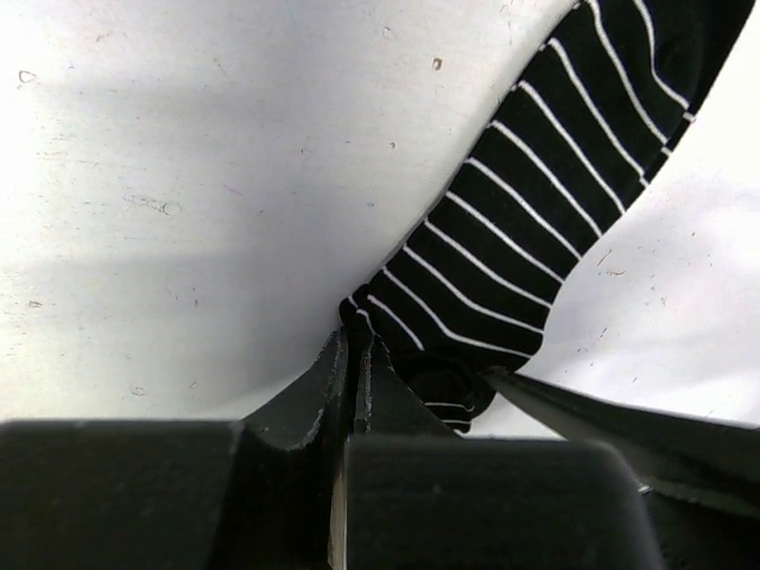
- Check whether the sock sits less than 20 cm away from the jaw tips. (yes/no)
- Yes
